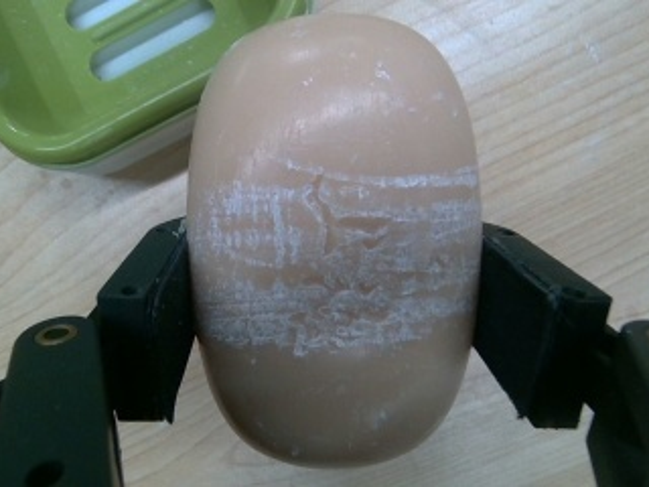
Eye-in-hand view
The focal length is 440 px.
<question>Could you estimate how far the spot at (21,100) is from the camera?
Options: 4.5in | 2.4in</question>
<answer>4.5in</answer>
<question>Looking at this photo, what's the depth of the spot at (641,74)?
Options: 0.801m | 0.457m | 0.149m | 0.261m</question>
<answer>0.149m</answer>
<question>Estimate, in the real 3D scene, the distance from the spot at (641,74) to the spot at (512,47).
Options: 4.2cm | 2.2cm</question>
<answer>4.2cm</answer>
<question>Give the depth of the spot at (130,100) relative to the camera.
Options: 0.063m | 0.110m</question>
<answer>0.110m</answer>
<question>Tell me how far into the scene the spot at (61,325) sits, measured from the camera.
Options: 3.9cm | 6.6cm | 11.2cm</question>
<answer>6.6cm</answer>
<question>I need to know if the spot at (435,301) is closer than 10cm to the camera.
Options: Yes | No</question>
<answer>Yes</answer>
